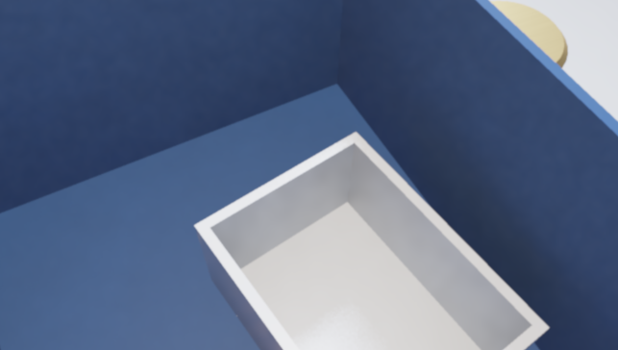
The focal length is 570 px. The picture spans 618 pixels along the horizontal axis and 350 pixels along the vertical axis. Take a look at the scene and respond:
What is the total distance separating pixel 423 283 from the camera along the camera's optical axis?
36.6 centimetres

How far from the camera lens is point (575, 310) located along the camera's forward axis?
30.0 cm

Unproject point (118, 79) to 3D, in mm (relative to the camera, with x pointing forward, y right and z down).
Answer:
(365, -119, -60)

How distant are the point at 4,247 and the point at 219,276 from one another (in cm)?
16.0

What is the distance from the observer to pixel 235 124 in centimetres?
45.0

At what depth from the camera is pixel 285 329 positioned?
13.84 inches

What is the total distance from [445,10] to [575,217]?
0.126m

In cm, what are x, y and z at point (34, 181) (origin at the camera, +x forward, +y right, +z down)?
(39.5, -18.7, 0.4)

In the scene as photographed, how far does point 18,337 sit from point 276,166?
20.0cm

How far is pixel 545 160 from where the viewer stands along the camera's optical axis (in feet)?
0.908

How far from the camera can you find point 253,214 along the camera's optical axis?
0.335 m

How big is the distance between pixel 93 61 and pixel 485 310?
0.270 meters

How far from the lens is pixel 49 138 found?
1.227ft

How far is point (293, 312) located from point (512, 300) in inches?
5.30

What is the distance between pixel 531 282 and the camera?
32.8cm

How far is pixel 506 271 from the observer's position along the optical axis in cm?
34.9

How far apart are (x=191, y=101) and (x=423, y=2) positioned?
17.8 centimetres

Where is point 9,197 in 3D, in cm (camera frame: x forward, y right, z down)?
(39.5, -20.3, 1.5)
